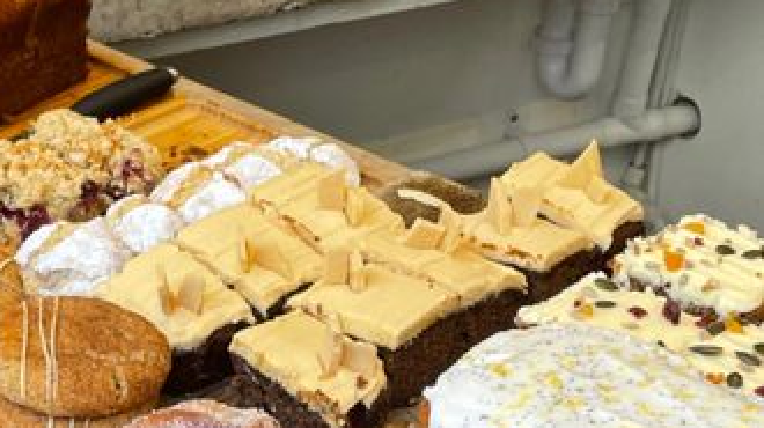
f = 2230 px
[request] What's the camera's distance to the white pipe on wall near (570, 139) (m)? Digits only.
[reply] 2.23
[request] What is the distance between the camera and the metal knife near (86, 107) (m)? Digits only.
[reply] 1.33
[request] How far off is the point at (278, 380) from whoever took this picture (m)? Digits only.
[reply] 1.02
[request] Which object lies further away from the lens, the point at (15, 33) or the point at (651, 382)?
[reply] point at (15, 33)
[request] Report the depth value at the point at (714, 144). Answer in m. Digits only.
[reply] 2.31
